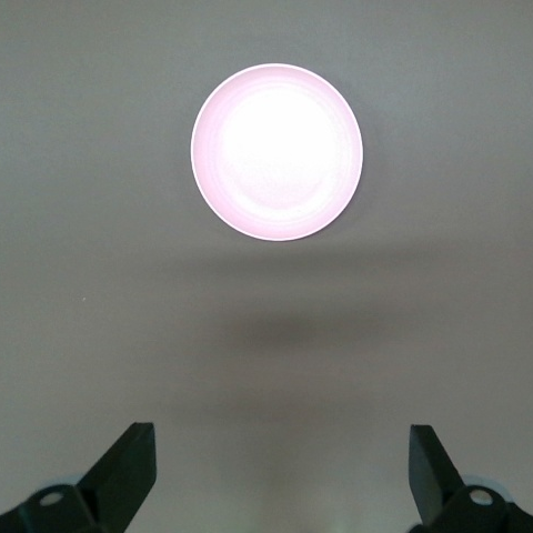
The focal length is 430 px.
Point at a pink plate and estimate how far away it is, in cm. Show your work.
Position in the image: (277, 139)
Edges: (214, 90), (338, 213)
Size in pixels = √((338 − 214)² + (213 − 90)²) = 175 px
Actual size ≈ 19.5 cm
Depth = focal length × actual size / size in pixels = 430 × 19.5 / 175 = 47.9 cm
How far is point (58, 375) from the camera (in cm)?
57.9
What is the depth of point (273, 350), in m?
0.57
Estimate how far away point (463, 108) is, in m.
0.50
